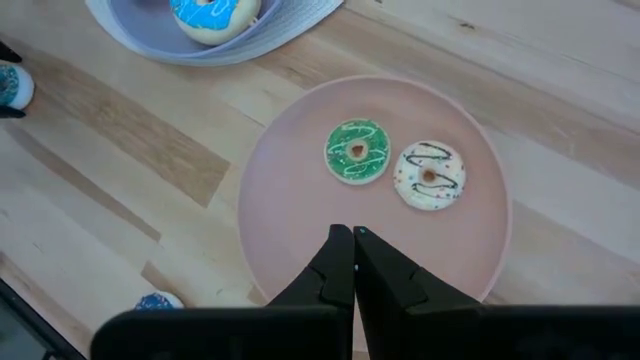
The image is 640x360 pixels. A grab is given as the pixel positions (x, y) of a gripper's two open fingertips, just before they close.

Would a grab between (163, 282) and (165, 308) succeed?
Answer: Yes

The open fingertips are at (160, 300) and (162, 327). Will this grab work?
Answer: No

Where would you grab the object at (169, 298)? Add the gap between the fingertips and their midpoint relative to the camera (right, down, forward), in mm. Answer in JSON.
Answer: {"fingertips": [[164, 312], [165, 278]], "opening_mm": 30, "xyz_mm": [-140, 100, 288]}

